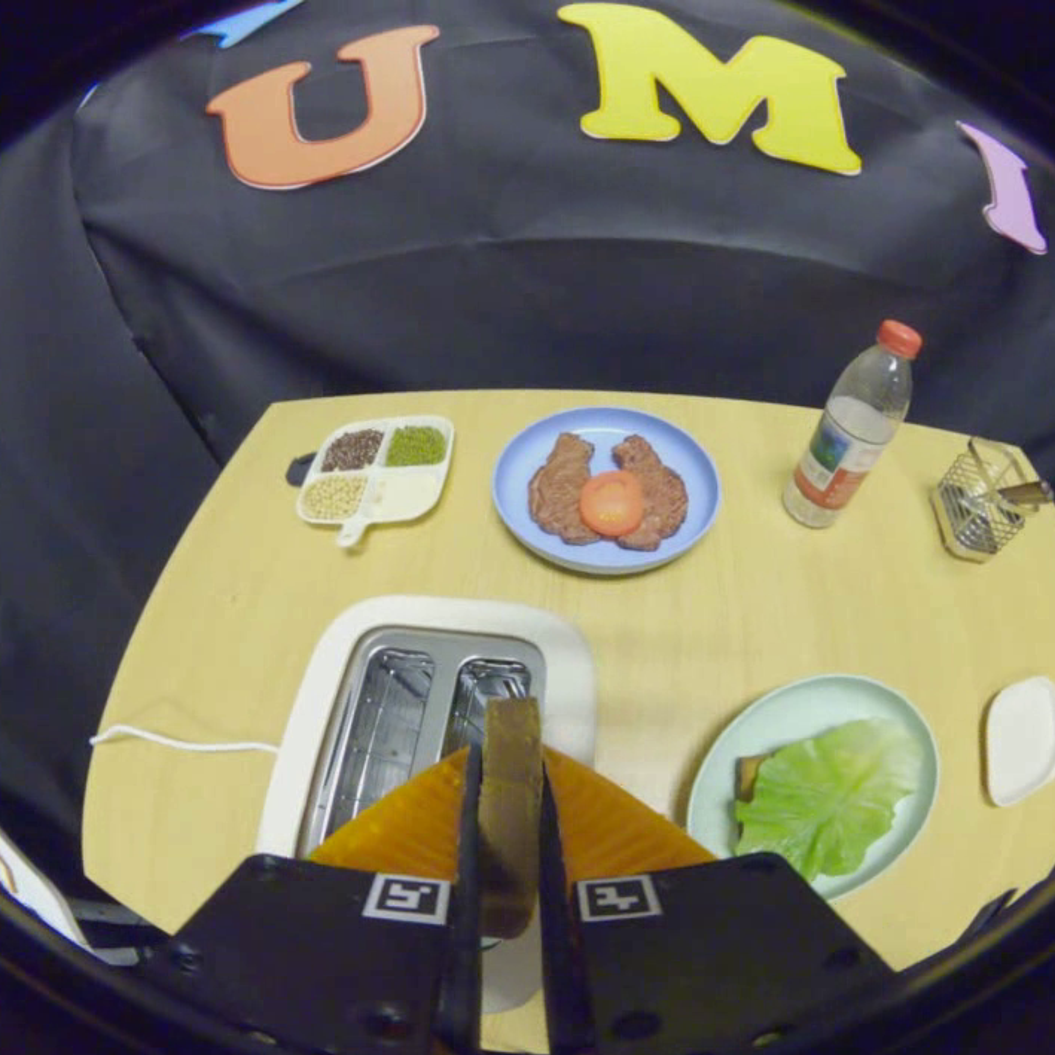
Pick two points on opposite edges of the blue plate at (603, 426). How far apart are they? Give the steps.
Real span ≈ 21.0 cm
Opposite edges: (493, 491), (719, 491)
Span in pixels = 719 − 493 = 226 px
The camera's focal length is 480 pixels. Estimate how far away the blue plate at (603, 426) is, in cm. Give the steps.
Distance from the camera = focal length × real span ÷ span in pixels = 480 × 21.0 ÷ 226 = 44.6 cm
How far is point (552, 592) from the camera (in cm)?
38.4
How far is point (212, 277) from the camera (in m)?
0.496
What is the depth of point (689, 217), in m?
0.428
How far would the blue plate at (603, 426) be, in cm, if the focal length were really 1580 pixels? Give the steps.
Distance from the camera = focal length × real span ÷ span in pixels = 1580 × 21.0 ÷ 226 = 146.8 cm
